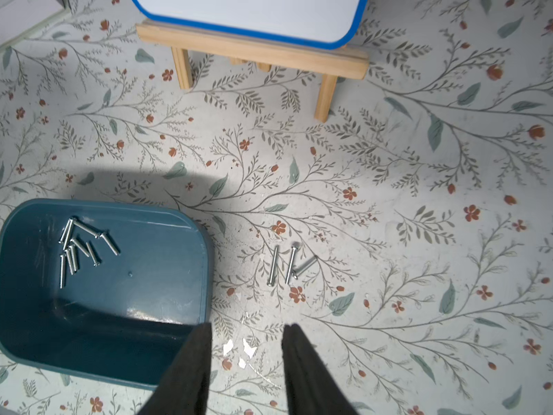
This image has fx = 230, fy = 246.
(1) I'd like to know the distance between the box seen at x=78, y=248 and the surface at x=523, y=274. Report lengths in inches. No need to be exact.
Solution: 21
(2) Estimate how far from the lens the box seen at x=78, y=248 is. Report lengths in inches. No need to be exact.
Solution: 11
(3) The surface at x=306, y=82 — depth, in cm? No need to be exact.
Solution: 30
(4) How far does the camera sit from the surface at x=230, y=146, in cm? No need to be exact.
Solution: 29
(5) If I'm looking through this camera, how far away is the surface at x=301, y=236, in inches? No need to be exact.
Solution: 11
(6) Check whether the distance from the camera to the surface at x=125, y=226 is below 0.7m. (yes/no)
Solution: Yes
